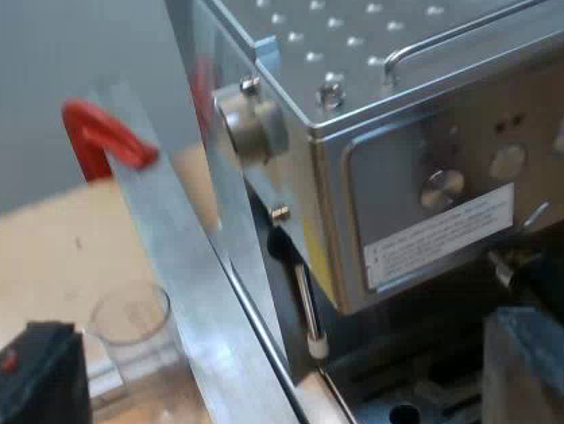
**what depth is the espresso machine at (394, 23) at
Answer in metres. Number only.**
0.329

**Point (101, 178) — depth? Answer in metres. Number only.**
0.822

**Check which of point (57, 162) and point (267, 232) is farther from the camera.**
point (57, 162)

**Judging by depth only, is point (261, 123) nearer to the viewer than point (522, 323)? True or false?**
False.

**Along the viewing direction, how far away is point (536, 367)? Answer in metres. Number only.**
0.102

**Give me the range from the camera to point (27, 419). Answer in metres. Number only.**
0.092

